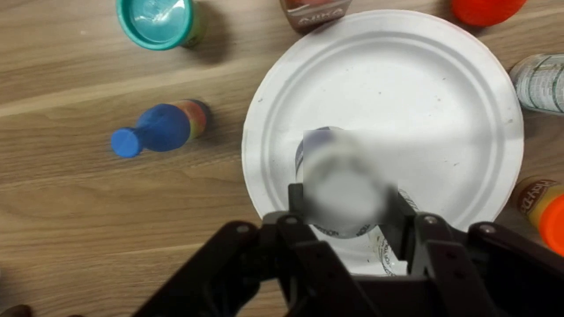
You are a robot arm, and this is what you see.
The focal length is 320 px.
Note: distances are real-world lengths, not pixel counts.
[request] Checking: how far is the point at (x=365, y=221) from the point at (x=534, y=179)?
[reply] About 201 millimetres apart.
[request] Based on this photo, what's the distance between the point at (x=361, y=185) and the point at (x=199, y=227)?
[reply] Somewhere around 210 millimetres.
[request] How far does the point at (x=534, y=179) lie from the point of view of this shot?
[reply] 265 millimetres from the camera.
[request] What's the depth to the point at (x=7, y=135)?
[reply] Approximately 309 millimetres.
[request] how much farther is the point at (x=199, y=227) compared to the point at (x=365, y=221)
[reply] Roughly 161 millimetres.
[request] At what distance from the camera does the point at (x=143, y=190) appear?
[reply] That's 310 millimetres.
